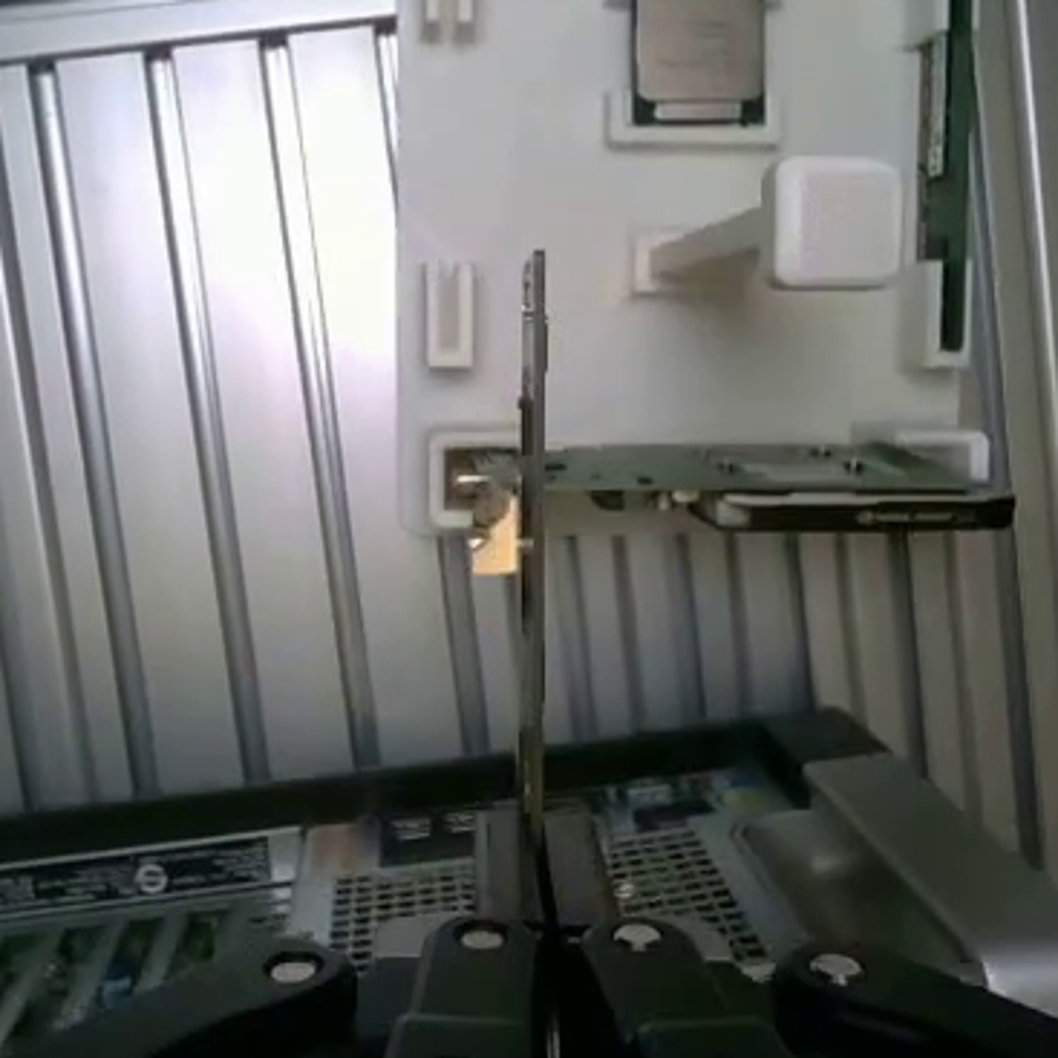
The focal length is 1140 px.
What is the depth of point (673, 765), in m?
0.389
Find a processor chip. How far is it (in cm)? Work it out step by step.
Position in the image: (699, 18)
Endpoints: (634, 47), (763, 44)
Apparent span = sqrt((763 - 634)**2 + (47 - 44)**2) = 129 px
True span ~ 4.3 cm
Depth = focal length * true span / apparent span = 1140 * 4.3 / 129 = 38.0 cm
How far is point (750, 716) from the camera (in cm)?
39.8
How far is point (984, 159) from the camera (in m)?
0.401
